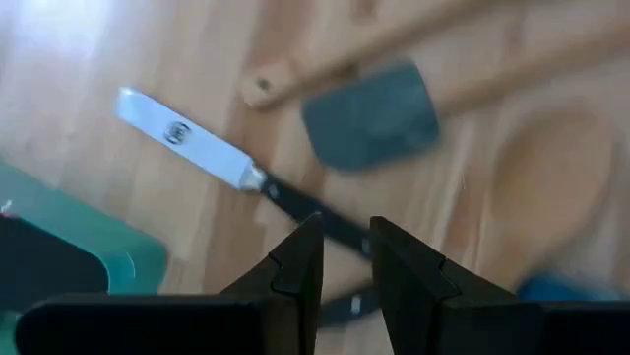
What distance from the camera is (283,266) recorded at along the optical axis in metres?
0.070

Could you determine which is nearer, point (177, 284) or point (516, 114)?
point (516, 114)

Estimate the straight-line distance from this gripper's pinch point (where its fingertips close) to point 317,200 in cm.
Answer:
11.4

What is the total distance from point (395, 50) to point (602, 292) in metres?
0.205

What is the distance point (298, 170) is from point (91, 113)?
187 mm

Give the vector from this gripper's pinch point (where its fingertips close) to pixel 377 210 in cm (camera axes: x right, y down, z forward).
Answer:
(3.2, 0.2, 11.4)

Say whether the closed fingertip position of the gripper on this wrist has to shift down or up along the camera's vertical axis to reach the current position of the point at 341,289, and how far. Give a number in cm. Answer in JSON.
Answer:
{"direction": "down", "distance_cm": 5.9}

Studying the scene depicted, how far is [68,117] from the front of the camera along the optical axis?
270 millimetres

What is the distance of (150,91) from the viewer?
0.258 m

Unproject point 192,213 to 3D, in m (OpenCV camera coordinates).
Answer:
(-0.097, 0.026, 0.248)

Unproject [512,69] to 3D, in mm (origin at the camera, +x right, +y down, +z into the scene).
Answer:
(129, -73, 209)

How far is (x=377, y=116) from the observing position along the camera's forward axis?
0.712 feet

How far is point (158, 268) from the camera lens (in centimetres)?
23.9

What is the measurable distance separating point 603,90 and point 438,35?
108 millimetres

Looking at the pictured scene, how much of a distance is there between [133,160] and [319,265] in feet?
0.758

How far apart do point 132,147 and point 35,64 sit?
12.4 centimetres

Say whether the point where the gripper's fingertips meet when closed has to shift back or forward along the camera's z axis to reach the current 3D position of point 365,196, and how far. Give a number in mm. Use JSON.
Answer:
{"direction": "forward", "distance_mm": 115}

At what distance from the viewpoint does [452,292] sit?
0.193ft

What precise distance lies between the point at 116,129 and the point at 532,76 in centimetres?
31.3

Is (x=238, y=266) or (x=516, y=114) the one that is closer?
(x=516, y=114)

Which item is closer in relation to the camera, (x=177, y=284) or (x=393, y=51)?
(x=393, y=51)

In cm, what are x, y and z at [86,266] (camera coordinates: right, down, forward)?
(-14.2, 5.3, 19.3)

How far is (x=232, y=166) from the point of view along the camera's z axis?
0.233 meters

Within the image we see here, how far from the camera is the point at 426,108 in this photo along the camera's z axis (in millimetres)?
210

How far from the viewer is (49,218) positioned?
21.0 centimetres
